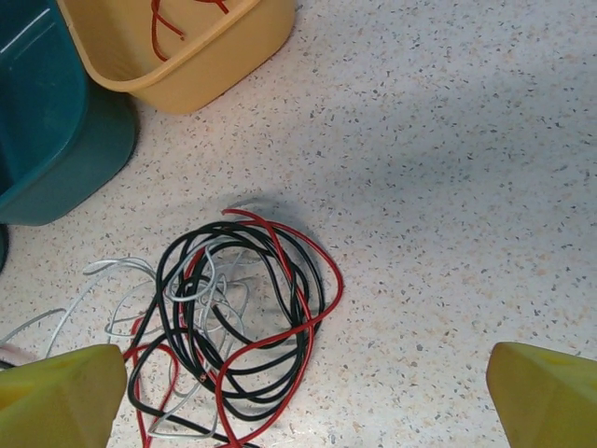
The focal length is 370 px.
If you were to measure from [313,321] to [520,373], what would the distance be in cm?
15.2

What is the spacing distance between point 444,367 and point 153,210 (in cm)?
23.9

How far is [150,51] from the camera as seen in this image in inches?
12.78

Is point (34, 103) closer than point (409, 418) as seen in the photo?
No

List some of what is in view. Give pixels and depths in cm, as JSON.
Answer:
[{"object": "orange tray", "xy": [201, 61], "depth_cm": 23.8}]

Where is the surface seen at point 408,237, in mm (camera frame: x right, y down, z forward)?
(69, 6, 232)

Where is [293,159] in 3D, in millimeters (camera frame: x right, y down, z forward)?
(-5, -50, 266)

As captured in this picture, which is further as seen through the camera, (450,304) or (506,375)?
(450,304)

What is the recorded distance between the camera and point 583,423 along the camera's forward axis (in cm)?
6.4

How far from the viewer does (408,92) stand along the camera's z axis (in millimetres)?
251

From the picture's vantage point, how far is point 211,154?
0.947 feet

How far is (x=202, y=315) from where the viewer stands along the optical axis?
0.244 meters

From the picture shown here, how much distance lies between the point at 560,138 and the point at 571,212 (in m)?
0.045

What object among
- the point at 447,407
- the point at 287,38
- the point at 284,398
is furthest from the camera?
the point at 287,38

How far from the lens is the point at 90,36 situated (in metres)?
0.285

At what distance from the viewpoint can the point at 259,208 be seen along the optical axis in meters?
0.266

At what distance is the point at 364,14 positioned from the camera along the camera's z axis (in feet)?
0.895

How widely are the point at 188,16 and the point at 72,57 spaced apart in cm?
11.0
